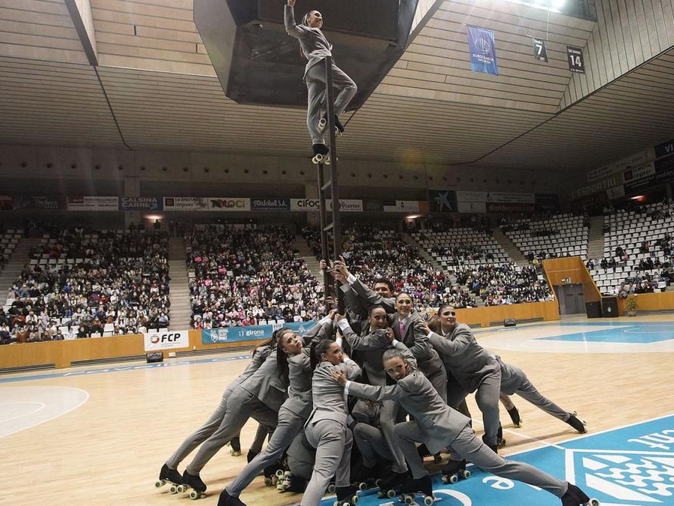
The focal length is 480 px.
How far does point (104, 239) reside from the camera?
26124mm

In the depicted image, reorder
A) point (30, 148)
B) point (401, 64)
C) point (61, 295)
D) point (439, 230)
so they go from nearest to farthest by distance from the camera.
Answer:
1. point (401, 64)
2. point (61, 295)
3. point (30, 148)
4. point (439, 230)

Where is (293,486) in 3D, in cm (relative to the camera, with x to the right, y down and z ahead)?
(-39, 212, 442)

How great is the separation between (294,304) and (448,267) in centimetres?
1069

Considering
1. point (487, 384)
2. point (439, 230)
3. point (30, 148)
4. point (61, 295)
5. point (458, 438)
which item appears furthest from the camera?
point (439, 230)

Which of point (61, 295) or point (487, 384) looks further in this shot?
point (61, 295)

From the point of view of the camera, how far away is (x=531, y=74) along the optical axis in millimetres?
19385

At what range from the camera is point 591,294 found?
2548cm

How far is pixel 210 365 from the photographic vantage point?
51.8ft

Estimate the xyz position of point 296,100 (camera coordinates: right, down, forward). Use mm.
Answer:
(-519, -1977, 6312)

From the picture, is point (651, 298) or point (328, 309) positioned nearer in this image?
point (328, 309)

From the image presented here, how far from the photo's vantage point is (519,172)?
111ft

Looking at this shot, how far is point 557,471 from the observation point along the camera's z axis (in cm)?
411

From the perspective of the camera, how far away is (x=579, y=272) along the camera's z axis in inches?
1038

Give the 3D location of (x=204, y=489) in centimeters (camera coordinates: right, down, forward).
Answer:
(-121, 216, 451)

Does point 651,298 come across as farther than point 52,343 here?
Yes

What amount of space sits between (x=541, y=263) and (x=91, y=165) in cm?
2565

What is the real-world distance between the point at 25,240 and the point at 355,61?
25.7m

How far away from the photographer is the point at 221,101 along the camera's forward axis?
63.7 feet

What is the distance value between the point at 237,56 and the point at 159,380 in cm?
1008

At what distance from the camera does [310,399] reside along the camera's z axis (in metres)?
4.31

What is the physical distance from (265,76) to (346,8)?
1296mm

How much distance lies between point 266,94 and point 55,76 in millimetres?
14235
